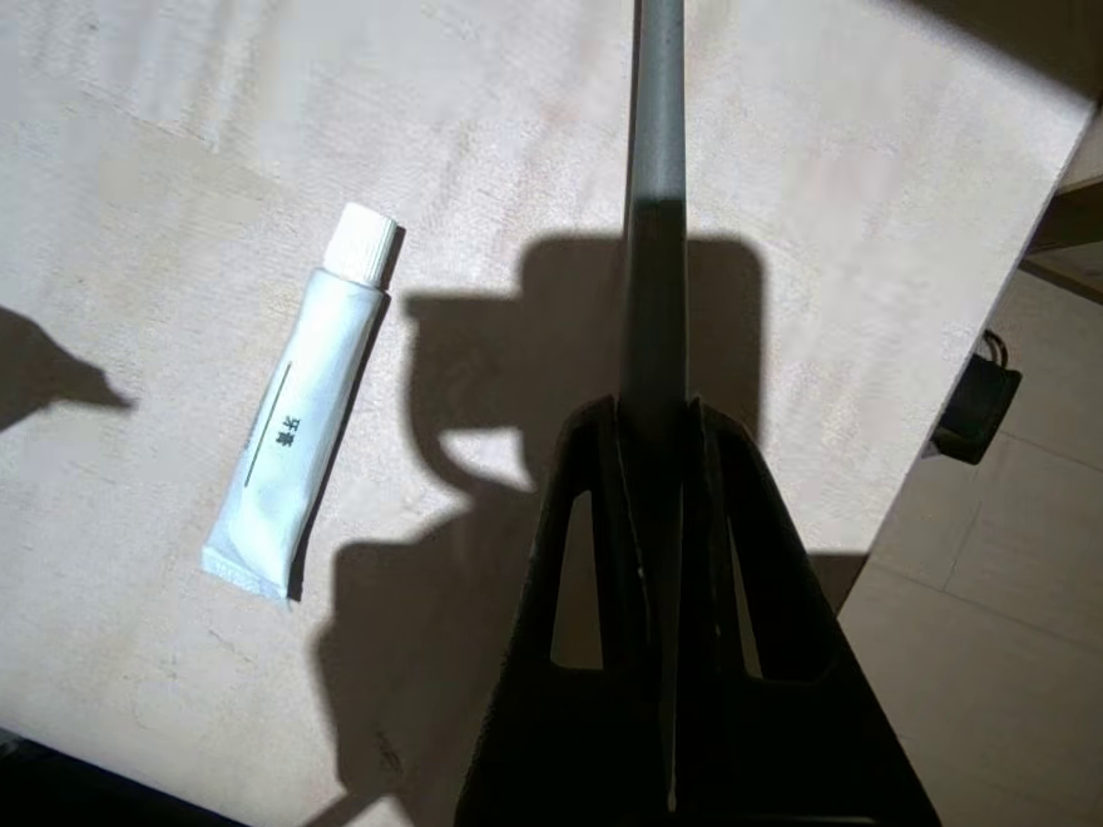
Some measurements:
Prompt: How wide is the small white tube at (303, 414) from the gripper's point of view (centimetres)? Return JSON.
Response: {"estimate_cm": 1.5}

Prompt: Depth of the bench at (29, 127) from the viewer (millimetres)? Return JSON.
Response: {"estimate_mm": 141}

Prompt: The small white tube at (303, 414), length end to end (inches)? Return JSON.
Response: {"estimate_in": 2.9}

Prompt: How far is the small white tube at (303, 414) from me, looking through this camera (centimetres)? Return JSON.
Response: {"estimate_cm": 13.9}

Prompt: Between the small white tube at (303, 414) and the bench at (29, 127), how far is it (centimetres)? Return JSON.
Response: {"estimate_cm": 7.0}

